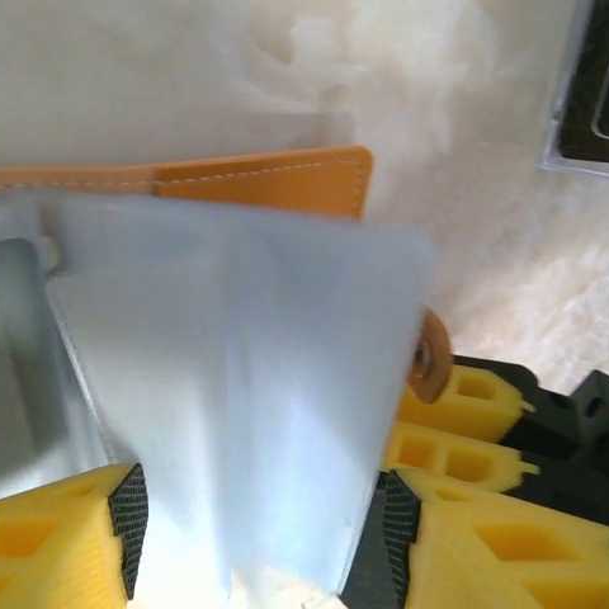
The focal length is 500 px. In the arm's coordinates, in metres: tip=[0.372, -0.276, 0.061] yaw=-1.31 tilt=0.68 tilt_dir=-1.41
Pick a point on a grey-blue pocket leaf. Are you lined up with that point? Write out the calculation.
Grey-blue pocket leaf: at (245, 381)
Where the gripper would land if lowered straight down: (218, 442)
Error right in the image ≈ 0.005 m
Error up in the image ≈ 0.016 m
Image right, in the arm's axes = (cos(yaw), sin(yaw)) = (cos(-1.31), sin(-1.31)) = (0.258, -0.966)
Image up, in the arm's axes = (-sin(yaw), cos(yaw)) = (0.966, 0.258)
Move = error right × image right + error up × image up = 0.005 × (0.258, -0.966) + 0.016 × (0.966, 0.258) = (0.017, -0.001) m
Target = tip + move = (0.372, -0.276) + (0.017, -0.001) = (0.389, -0.277) m
Length of the move = √(0.017² + (-0.001)²) = 0.017 m
Lined up (within 0.02 m)? 0.017 < 0.02, so yes
